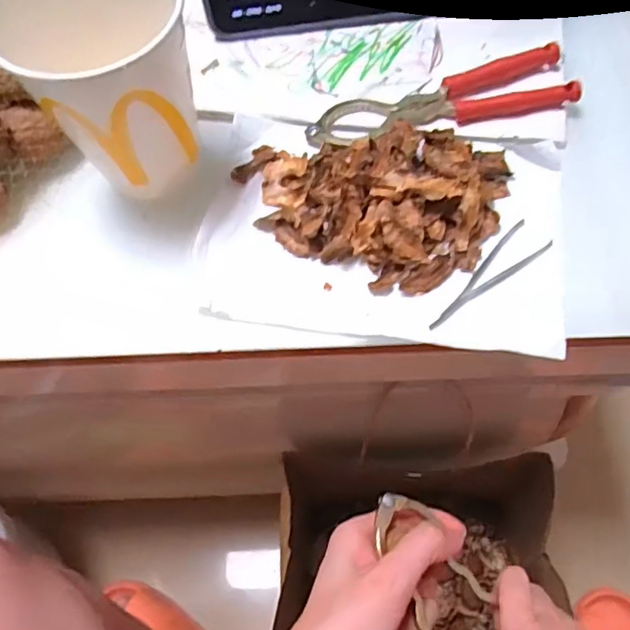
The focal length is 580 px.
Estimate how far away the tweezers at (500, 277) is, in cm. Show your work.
Edge pixels: (429, 328), (553, 241)
Physical span parallel to the image plane ≈ 7.6 cm
Span in the image = √((553 - 429)² + (328 - 241)²) = 151 px
Depth = focal length · physical span / span in the image = 580 · 7.6 / 151 = 29.2 cm
